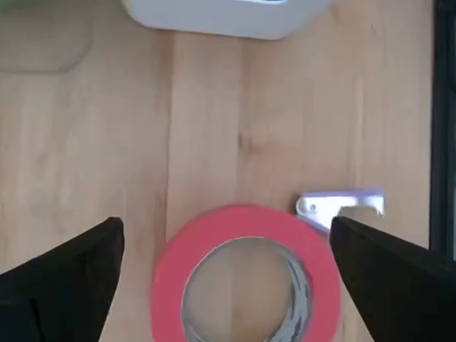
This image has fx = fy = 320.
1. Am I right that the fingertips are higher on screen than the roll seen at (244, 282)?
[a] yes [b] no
a
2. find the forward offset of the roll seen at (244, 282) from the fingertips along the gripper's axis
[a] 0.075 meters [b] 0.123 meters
a
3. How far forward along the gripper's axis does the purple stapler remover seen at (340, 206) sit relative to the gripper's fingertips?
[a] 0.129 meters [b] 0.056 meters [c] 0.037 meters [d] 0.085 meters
d
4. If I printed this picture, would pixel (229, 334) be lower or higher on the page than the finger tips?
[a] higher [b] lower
b
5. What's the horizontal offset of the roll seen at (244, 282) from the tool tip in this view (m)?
right by 0.017 meters
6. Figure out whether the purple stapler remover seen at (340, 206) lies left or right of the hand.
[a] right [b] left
a
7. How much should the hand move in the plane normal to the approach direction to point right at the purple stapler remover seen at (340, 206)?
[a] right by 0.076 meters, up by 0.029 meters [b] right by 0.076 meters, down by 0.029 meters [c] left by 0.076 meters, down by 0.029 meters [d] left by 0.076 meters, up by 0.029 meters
b
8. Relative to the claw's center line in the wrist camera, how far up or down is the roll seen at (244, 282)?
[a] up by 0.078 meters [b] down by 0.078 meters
b
